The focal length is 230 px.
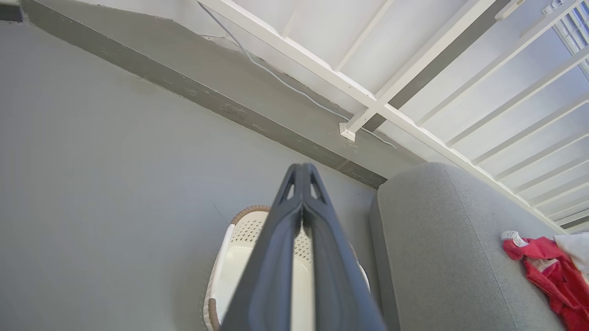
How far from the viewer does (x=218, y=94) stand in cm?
63.5

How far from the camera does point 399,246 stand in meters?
0.55

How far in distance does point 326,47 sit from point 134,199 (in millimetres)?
809

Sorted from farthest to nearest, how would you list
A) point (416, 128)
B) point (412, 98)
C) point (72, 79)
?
point (412, 98) → point (416, 128) → point (72, 79)

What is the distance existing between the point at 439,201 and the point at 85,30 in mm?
952

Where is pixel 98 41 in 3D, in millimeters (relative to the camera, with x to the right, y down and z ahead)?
(-492, -297, 540)

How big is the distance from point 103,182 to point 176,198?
0.451ft

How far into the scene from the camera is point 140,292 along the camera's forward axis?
14.50 inches

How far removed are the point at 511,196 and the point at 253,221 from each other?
1233 millimetres

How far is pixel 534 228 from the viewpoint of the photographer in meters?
0.56

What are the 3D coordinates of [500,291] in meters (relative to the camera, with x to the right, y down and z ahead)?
(0.364, 0.235, 0.376)

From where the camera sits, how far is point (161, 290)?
1.261 ft

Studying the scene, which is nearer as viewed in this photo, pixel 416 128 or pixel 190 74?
pixel 190 74

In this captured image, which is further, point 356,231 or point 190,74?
point 356,231

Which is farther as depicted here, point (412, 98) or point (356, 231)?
point (412, 98)

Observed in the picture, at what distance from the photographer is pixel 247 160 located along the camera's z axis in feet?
2.12

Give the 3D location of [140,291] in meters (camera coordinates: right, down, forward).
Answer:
(-0.260, 0.224, 0.368)

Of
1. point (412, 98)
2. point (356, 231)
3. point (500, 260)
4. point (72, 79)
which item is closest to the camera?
point (500, 260)

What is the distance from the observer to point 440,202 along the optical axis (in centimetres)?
52.0

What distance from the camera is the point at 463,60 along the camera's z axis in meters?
0.84

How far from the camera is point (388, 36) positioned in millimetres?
827

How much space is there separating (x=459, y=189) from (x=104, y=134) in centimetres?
81.8
